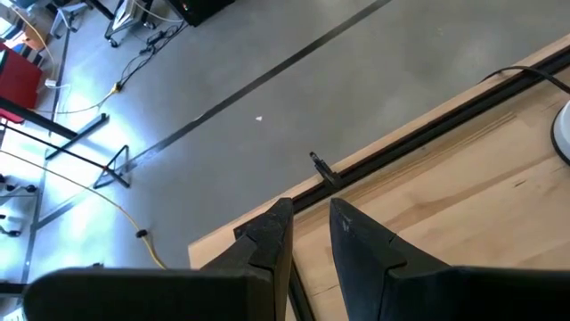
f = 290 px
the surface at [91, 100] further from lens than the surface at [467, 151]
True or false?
true

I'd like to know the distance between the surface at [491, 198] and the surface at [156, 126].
2.32 metres

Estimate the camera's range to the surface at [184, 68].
2.45 metres

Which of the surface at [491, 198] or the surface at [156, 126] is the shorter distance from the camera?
the surface at [491, 198]

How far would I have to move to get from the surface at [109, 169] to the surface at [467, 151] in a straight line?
2.37 metres

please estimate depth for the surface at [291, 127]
1.68 metres

